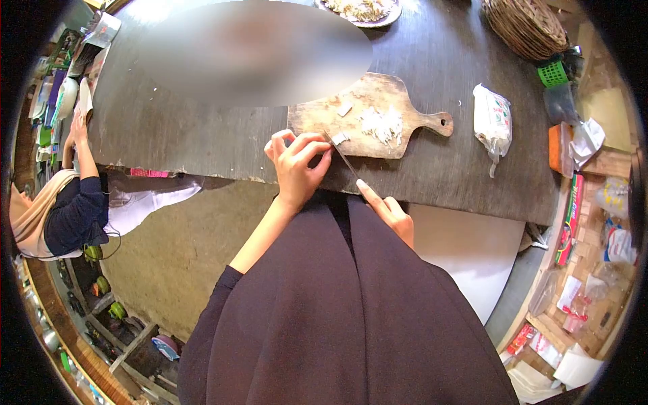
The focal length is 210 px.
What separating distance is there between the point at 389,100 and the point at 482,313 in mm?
857

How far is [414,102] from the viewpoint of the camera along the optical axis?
1.147 feet

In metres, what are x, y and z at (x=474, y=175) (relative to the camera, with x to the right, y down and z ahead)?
(0.325, -0.055, 0.377)

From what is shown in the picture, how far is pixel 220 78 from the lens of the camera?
325 millimetres

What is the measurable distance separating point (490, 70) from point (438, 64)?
0.624 ft

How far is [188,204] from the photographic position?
1.358m

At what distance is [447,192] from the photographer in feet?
1.253

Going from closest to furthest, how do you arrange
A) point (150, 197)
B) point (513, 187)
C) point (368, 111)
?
point (368, 111) → point (513, 187) → point (150, 197)

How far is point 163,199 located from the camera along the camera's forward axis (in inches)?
33.81

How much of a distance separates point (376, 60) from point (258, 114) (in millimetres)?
249

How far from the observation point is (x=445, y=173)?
0.375m

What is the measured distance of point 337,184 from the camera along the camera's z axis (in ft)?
1.229

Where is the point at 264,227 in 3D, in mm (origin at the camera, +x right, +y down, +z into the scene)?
(-106, 45, 342)

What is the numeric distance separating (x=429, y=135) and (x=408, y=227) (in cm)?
18.9

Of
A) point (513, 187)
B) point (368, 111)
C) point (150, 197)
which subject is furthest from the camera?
point (150, 197)

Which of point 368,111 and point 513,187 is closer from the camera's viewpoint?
point 368,111

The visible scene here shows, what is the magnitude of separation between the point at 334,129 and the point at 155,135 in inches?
15.94

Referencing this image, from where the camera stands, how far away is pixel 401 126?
343mm

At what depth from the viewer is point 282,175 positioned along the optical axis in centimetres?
31.8

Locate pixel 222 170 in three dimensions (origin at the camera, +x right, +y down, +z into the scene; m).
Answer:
(-0.201, -0.057, 0.363)

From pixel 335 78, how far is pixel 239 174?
0.251 metres
